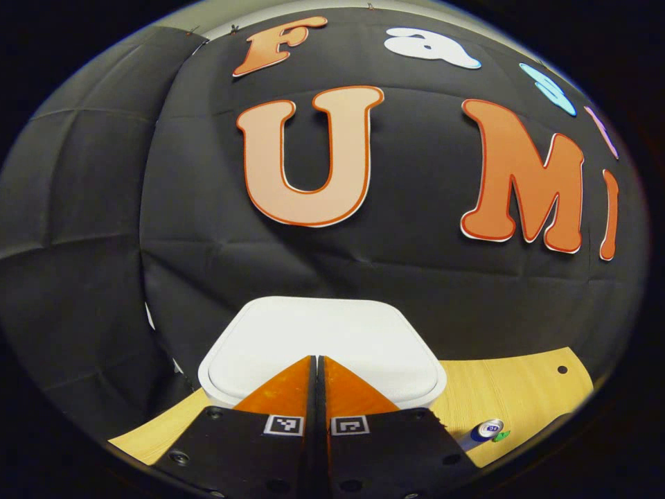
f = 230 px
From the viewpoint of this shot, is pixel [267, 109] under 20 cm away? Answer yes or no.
no

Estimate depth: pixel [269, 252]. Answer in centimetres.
I'd estimate 50 cm.

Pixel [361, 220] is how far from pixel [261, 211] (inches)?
Estimated: 9 in.

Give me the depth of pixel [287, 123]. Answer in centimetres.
I'd say 42 cm.

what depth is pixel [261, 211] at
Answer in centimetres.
49 cm from the camera.

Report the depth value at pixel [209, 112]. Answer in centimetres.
About 44 cm from the camera.

